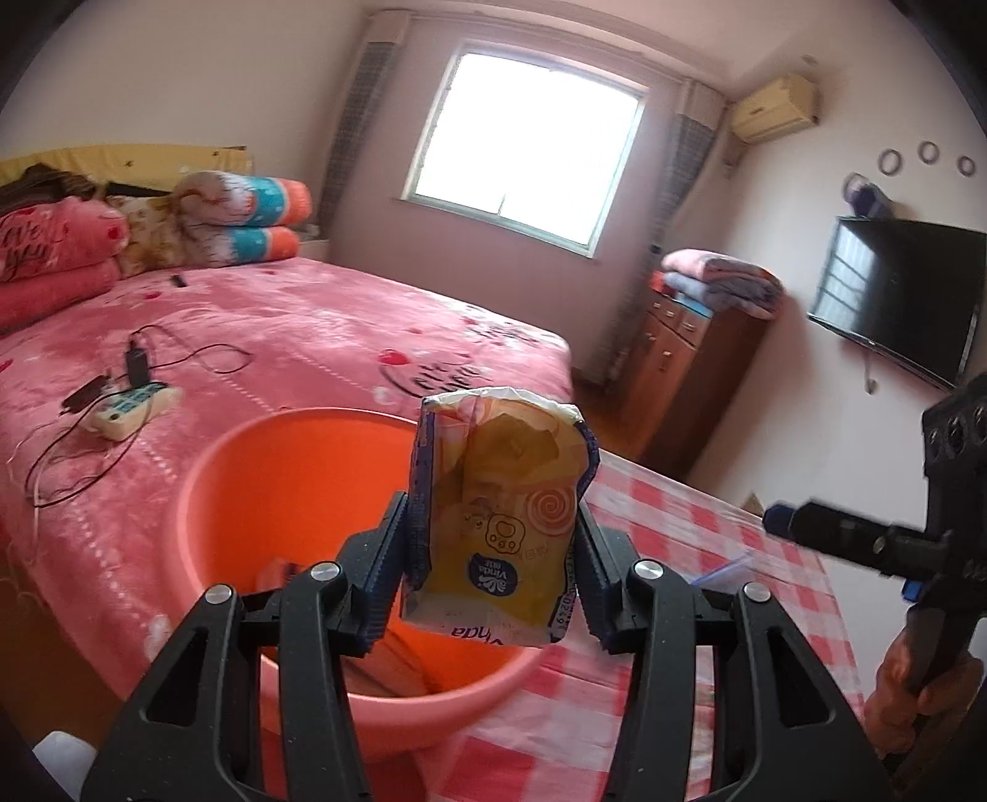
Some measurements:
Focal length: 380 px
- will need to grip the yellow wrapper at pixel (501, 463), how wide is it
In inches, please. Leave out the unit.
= 1.8
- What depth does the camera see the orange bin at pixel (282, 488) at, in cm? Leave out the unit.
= 23.7
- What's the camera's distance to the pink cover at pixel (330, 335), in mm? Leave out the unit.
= 947
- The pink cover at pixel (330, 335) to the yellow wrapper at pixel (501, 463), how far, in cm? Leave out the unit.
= 96.5
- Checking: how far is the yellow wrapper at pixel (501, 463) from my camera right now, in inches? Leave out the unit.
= 4.1
